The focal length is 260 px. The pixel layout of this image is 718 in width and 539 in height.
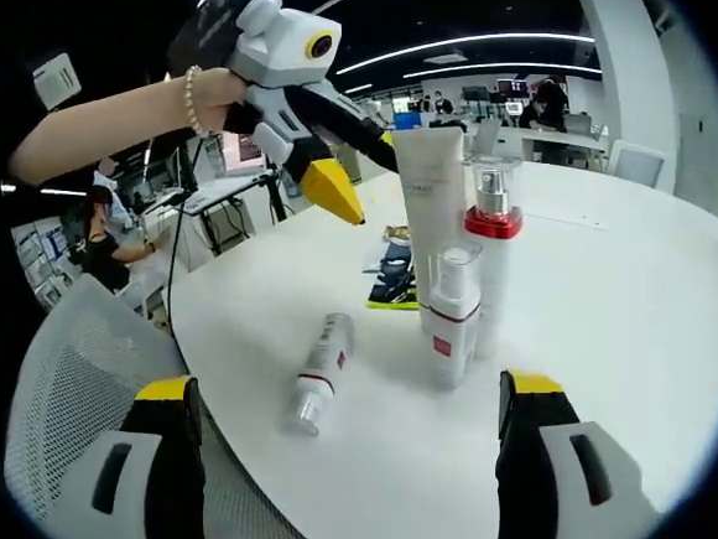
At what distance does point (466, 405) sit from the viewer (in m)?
0.18

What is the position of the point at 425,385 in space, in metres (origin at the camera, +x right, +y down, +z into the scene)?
(0.057, 0.099, 0.204)

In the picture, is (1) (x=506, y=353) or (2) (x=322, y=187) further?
(1) (x=506, y=353)

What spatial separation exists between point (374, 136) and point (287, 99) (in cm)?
8.6

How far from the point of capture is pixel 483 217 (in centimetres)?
15.8

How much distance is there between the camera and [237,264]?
49.7 centimetres

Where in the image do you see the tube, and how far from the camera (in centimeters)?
(432,195), 18.1 centimeters

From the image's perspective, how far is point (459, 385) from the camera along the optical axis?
0.636ft

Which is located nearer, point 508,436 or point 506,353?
point 508,436

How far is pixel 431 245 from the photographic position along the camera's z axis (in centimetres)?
20.4

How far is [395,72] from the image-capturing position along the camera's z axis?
14.357 feet

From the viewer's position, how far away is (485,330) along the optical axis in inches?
7.52

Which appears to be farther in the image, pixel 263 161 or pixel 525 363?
pixel 263 161

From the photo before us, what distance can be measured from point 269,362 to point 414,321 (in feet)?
0.53

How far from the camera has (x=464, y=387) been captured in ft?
0.63

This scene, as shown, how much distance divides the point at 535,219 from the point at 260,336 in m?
0.51

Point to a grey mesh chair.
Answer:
[67,374]

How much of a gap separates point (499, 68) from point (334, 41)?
6181mm

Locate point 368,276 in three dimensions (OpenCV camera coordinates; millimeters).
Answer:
(13, 10, 367)
